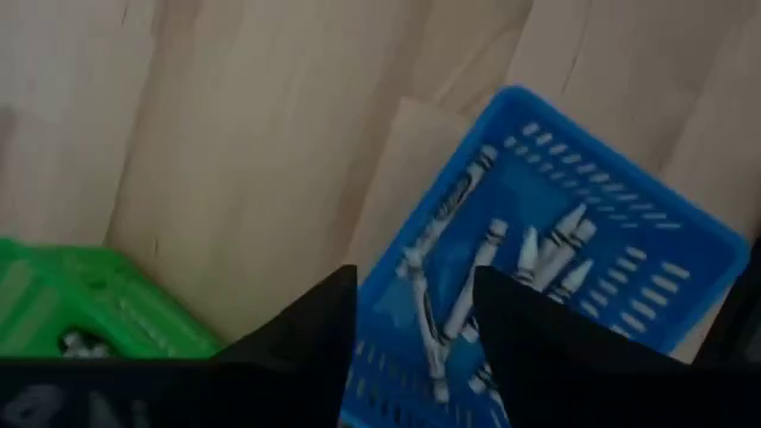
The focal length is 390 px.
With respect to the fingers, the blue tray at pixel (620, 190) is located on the right.
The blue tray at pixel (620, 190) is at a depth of 15.6 centimetres.
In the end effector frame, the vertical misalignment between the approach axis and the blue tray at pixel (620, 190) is 1.2 centimetres up.
